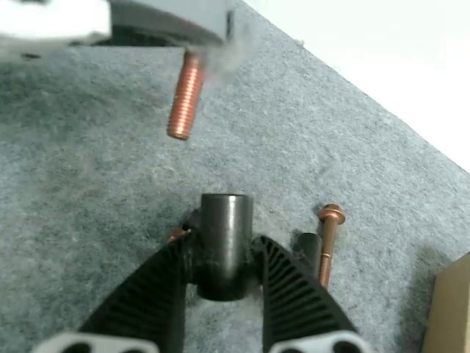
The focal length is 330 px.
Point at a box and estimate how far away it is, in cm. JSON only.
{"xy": [448, 334], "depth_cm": 20.5}
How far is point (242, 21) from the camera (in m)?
0.432
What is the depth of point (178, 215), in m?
0.215
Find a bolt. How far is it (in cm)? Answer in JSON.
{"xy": [192, 75], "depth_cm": 12.2}
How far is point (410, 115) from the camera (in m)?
0.413
